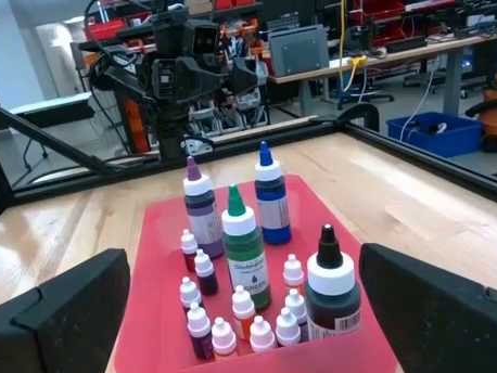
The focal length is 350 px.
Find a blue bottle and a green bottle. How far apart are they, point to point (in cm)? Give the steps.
Blue bottle: at (271, 204), depth ≈ 39.1 cm
Green bottle: at (242, 258), depth ≈ 29.3 cm
Gap in the image plane ≈ 5.9 cm
Depth gap = 39.1 - 29.3 = 9.8 cm
Total distance = √(gap in the image plane² + depth gap²) = √(5.9² + 9.8²) = 11.4 cm
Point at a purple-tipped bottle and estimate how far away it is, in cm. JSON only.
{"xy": [198, 206], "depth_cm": 38.2}
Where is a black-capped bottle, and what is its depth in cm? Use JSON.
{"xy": [331, 287], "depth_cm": 20.2}
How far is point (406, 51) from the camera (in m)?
2.341
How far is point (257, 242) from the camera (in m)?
0.295
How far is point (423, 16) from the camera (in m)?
3.816
